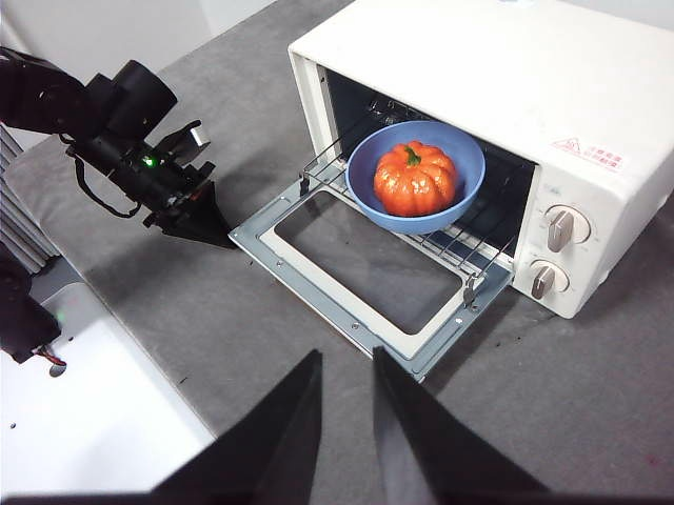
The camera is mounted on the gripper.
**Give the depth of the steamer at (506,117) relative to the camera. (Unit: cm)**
around 38.6 cm

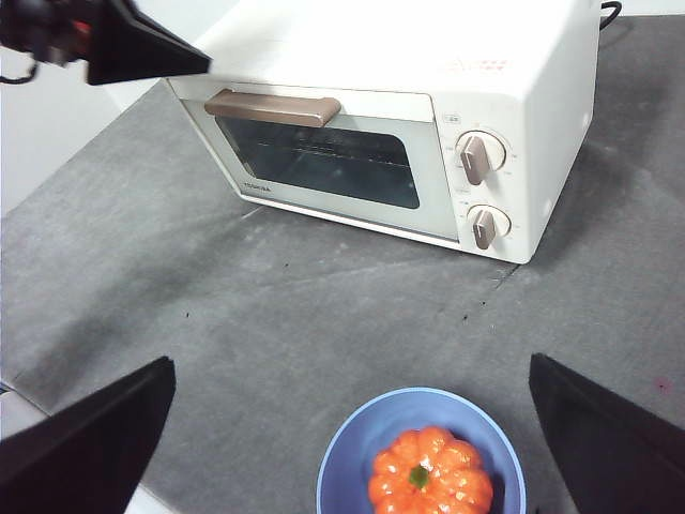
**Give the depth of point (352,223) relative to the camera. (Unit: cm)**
around 52.9 cm

